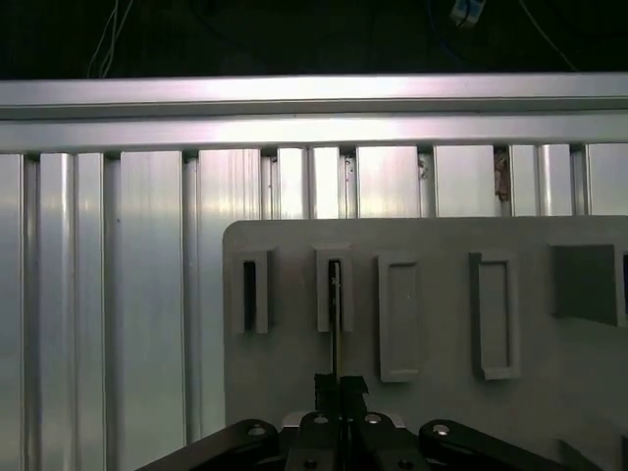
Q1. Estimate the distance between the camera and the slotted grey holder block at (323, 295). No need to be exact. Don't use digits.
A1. seventeen centimetres

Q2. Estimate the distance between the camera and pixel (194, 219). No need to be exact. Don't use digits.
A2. twenty centimetres

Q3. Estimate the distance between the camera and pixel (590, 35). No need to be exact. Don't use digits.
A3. one hundred seven centimetres

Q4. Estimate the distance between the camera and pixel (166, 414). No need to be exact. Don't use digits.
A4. nineteen centimetres

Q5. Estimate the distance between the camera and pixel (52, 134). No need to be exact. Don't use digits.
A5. twenty centimetres

